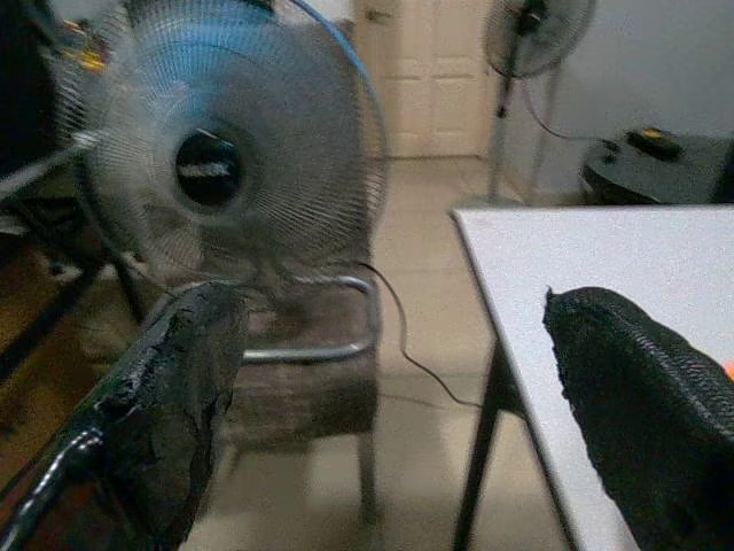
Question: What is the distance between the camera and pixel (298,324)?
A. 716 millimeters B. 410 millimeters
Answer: A

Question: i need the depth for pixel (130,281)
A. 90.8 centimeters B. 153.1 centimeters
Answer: A

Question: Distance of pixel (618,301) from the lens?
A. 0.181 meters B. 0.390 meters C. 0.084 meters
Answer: C

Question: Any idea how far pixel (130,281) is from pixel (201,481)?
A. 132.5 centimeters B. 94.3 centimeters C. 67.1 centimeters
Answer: B

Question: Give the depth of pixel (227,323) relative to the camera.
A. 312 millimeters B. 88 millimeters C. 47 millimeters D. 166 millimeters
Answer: B

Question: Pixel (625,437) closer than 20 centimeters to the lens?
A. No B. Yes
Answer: B

